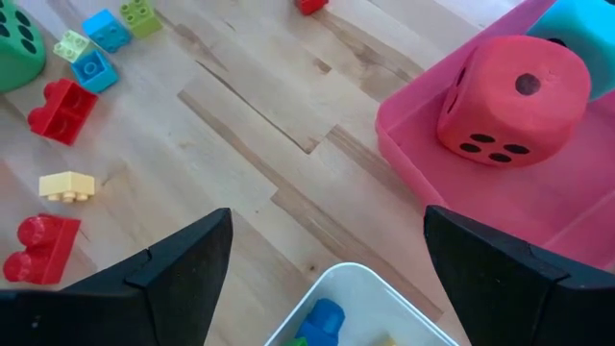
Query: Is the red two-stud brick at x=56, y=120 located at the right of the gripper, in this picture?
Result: nope
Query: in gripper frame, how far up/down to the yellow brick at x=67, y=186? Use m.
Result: In the gripper's own frame, the vertical correction needed to align with the yellow brick at x=67, y=186 is 0.060 m down.
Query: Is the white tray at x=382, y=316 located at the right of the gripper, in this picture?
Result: yep
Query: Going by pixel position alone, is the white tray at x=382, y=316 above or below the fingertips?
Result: The white tray at x=382, y=316 appears below the fingertips in the photo.
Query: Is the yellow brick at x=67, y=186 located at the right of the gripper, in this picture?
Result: nope
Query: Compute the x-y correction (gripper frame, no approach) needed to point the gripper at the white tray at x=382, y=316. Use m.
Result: To line the gripper up with the white tray at x=382, y=316 in its own frame, it should move 0.055 m right and 0.155 m down.
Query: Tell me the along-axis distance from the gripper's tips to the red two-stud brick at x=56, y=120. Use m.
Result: Ignoring sideways offset, the red two-stud brick at x=56, y=120 is ahead of the fingertips along the tool axis by 0.216 m.
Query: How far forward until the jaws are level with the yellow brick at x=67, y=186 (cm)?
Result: The axial distance from the jaws to the yellow brick at x=67, y=186 is 17.2 cm.
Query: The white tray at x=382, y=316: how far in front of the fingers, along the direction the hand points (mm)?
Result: The approach-axis offset between the TCP and the white tray at x=382, y=316 is 112 mm.
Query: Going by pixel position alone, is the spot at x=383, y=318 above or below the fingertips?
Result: In the photo, the spot at x=383, y=318 is below the fingertips.
